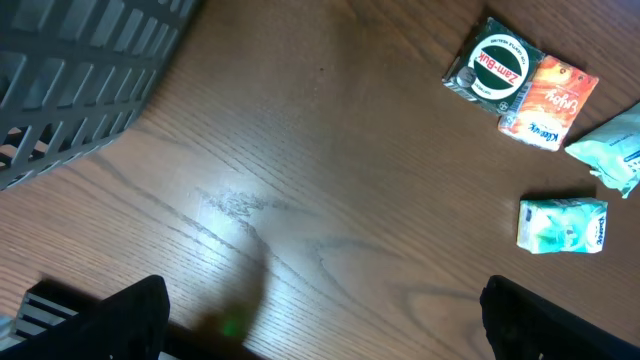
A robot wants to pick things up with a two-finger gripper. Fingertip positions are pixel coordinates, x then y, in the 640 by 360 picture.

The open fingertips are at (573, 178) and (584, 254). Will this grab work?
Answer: Yes

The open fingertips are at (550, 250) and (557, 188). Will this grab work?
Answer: Yes

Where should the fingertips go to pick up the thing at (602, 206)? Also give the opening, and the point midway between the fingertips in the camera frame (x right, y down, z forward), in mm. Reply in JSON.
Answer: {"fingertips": [[549, 253], [571, 183]], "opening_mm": 79, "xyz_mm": [251, 41, 340]}

